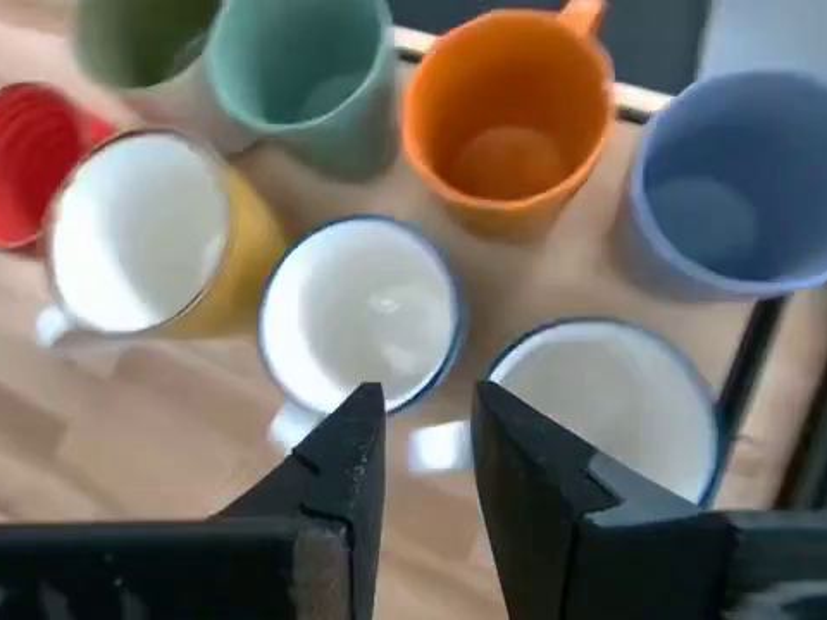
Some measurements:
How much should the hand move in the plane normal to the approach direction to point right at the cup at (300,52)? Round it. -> 5 centimetres to the left; 8 centimetres up.
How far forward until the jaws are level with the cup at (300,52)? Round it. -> 24 centimetres.
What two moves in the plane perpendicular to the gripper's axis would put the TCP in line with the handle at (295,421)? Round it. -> 5 centimetres to the left; 7 centimetres down.
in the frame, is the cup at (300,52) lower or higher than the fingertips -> Higher.
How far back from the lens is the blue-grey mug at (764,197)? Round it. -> 27 centimetres.
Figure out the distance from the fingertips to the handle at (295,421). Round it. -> 14 centimetres.
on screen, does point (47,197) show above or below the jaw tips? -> Above.
